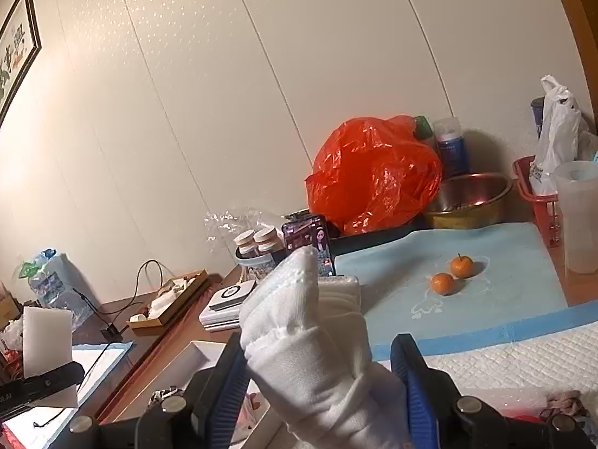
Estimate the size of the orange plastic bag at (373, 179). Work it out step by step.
Actual size ≈ 21.9 cm
Opposite edges: (361, 117), (383, 229)
Size in the image = √((383 - 361)² + (229 - 117)²) = 114 px
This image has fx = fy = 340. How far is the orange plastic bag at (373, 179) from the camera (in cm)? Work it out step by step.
Distance from the camera = focal length × actual size / size in the image = 340 × 21.9 / 114 = 65.3 cm
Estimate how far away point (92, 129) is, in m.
1.021
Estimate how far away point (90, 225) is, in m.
1.275
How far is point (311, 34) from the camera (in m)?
0.705
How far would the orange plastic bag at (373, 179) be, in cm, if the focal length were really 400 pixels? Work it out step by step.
Distance from the camera = focal length × actual size / size in the image = 400 × 21.9 / 114 = 76.8 cm
